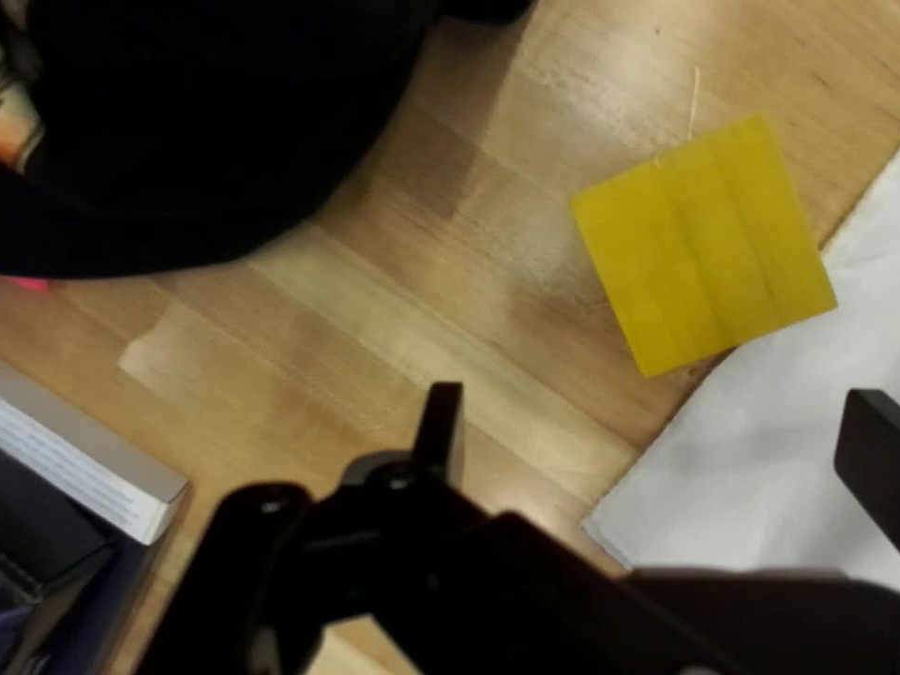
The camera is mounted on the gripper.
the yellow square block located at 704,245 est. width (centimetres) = 5
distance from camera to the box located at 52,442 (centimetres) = 25
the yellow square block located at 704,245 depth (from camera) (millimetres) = 165
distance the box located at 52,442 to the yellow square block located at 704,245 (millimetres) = 237
